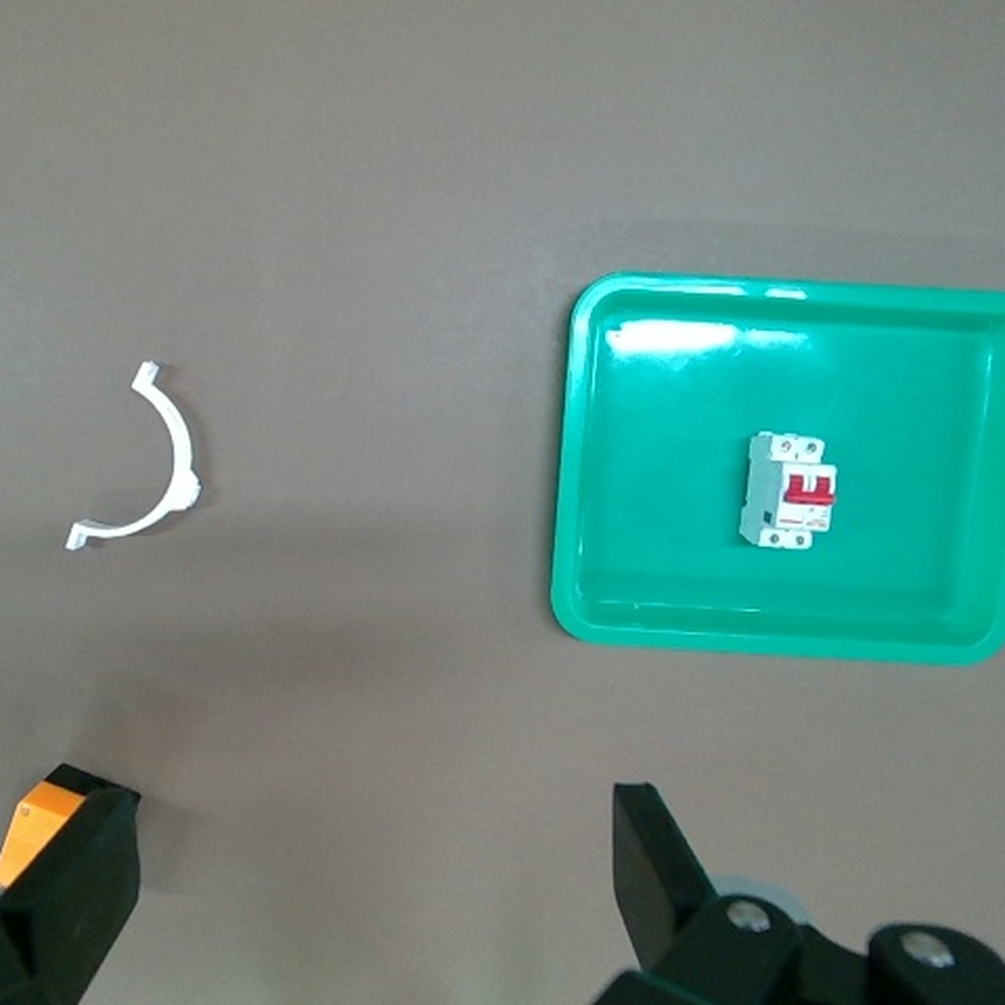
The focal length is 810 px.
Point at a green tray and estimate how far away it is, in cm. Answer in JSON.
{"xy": [922, 386], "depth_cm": 58.4}
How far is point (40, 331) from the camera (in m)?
0.602
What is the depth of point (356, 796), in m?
0.641
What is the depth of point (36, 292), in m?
0.599
